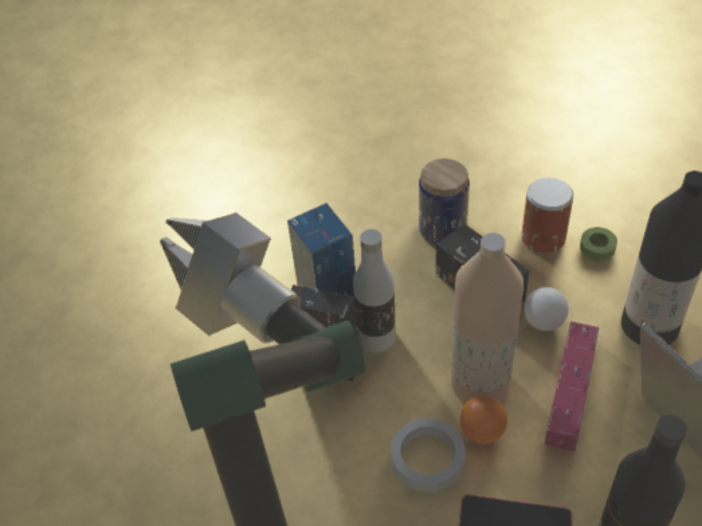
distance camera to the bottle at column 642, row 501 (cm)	104
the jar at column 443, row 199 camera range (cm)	148
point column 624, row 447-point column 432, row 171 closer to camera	point column 624, row 447
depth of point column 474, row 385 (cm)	131
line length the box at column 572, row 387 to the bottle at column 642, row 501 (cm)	30
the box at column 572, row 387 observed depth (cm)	132
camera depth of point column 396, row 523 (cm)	124
